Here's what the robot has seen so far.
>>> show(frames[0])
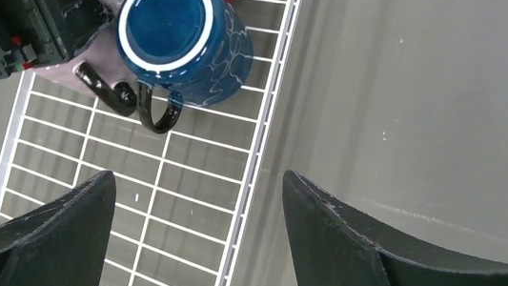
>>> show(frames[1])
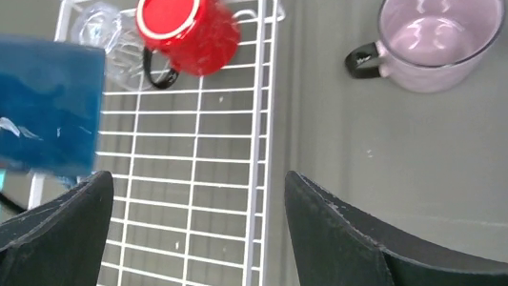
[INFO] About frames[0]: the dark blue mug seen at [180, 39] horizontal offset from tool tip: left: 0.014 m
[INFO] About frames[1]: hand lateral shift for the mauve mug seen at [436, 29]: right: 0.236 m
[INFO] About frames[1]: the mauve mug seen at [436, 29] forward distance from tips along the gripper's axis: 0.235 m
